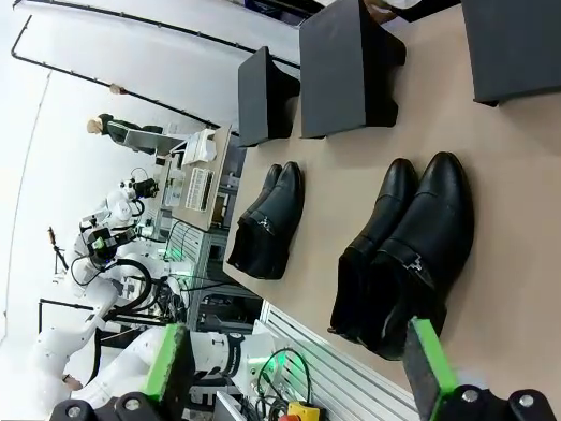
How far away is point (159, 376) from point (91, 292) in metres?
1.093

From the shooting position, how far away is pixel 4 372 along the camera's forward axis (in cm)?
344.3

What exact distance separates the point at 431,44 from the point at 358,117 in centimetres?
18.0

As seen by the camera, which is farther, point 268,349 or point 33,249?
point 33,249

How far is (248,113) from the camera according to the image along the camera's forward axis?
105.8 centimetres

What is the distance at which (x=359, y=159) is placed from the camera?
2.292 ft

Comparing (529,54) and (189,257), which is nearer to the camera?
(529,54)

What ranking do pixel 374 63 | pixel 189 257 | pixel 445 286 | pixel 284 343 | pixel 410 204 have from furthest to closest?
pixel 189 257
pixel 284 343
pixel 374 63
pixel 410 204
pixel 445 286

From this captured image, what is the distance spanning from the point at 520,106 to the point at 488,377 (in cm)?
32.9

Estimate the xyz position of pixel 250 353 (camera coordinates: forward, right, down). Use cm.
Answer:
(103.9, -8.5, 40.0)

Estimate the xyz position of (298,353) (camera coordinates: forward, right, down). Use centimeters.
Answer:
(98.5, 4.8, 37.9)

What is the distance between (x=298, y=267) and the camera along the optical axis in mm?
815

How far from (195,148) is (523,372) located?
2.379 metres

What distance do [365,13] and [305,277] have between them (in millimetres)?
516

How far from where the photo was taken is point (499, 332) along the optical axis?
0.381 metres

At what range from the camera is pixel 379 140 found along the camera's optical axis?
66.1cm

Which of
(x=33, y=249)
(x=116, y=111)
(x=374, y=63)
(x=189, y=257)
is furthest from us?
(x=116, y=111)

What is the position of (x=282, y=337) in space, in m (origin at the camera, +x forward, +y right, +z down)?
(1.073, 0.006, 0.362)

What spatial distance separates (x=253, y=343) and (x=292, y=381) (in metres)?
0.161

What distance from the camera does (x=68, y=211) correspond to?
4.708 meters

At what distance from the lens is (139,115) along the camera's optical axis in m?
5.176

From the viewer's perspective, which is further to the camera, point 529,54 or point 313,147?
point 313,147

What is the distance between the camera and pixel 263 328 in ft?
3.883
